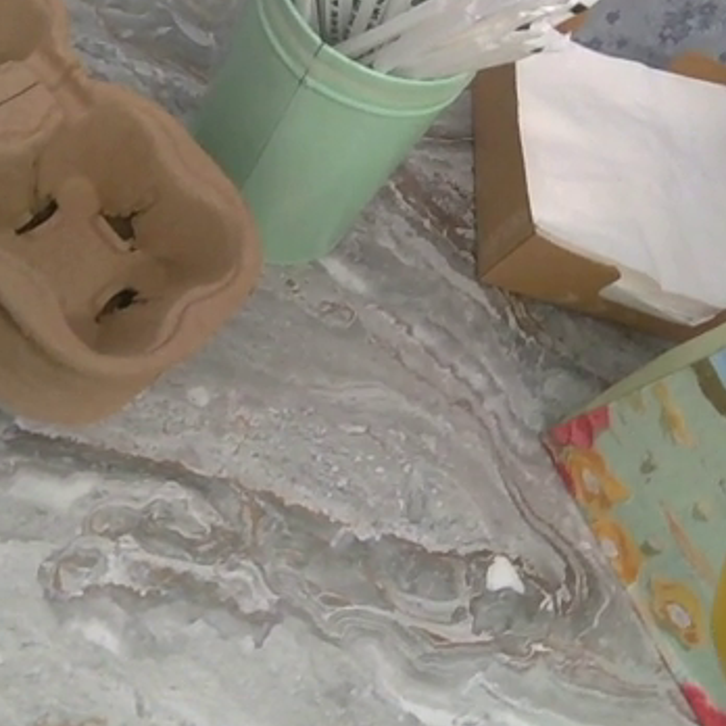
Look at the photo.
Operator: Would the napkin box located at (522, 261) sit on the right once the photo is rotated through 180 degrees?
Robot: no
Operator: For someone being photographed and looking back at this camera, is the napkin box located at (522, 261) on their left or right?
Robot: left
